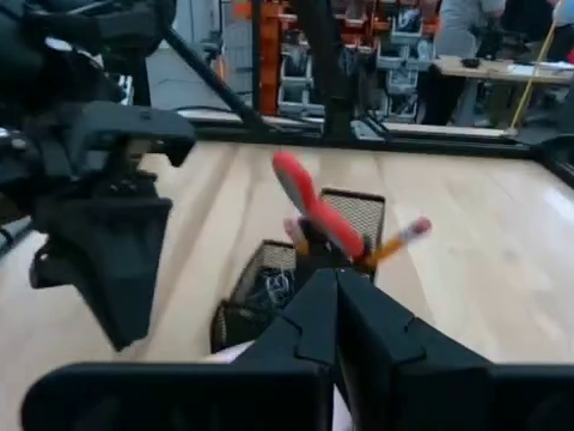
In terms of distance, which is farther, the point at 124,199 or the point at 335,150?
the point at 335,150

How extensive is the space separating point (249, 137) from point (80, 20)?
433 millimetres

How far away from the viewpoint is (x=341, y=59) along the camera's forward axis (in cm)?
59.7

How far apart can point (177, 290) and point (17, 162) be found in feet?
0.60

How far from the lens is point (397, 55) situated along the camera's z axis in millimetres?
1833

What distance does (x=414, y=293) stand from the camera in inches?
13.81

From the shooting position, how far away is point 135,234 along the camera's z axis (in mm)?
225

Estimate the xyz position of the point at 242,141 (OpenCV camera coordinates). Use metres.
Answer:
(-0.077, -0.127, 0.673)

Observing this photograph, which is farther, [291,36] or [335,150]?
[291,36]

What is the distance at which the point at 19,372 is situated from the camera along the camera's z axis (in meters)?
0.27

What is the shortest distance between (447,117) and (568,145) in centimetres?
162.0

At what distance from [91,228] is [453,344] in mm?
199

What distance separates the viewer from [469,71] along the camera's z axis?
1.83 metres

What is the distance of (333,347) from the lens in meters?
0.06

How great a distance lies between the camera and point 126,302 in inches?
8.67

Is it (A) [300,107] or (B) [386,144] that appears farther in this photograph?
(A) [300,107]

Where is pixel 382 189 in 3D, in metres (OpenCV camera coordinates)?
(0.132, -0.036, 0.536)

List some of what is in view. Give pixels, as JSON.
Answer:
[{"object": "orange pencil", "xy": [403, 234]}, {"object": "red-handled scissors", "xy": [316, 218]}]
